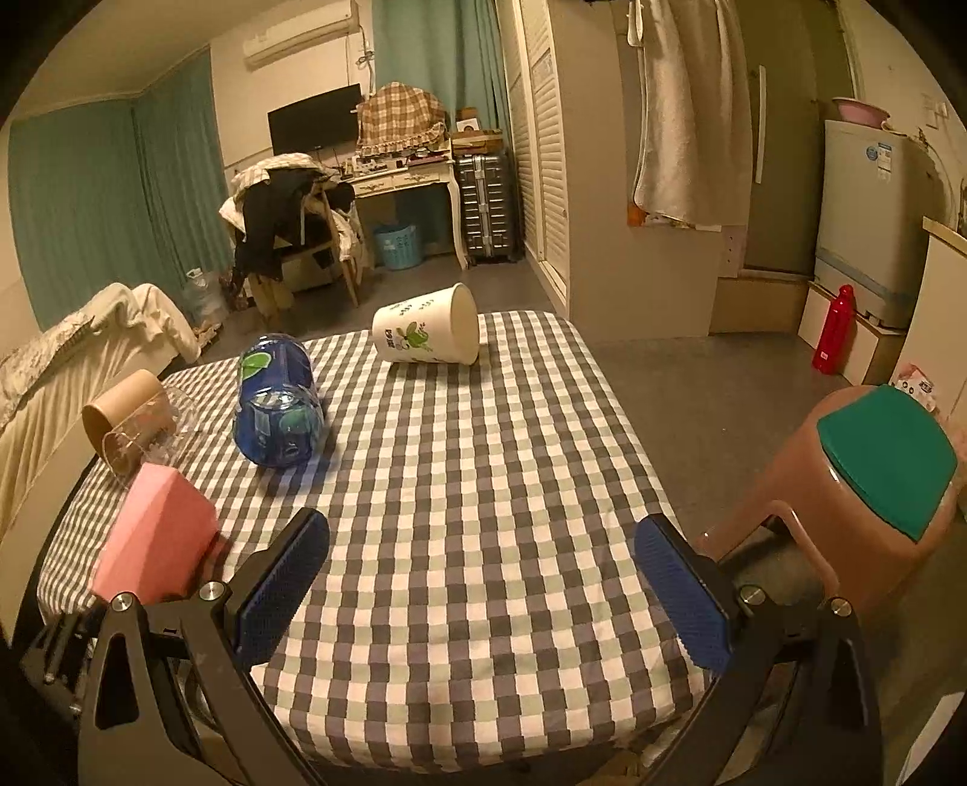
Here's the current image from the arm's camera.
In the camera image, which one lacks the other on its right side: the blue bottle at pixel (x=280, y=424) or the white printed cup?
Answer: the white printed cup
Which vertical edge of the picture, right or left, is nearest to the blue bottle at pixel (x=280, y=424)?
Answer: left
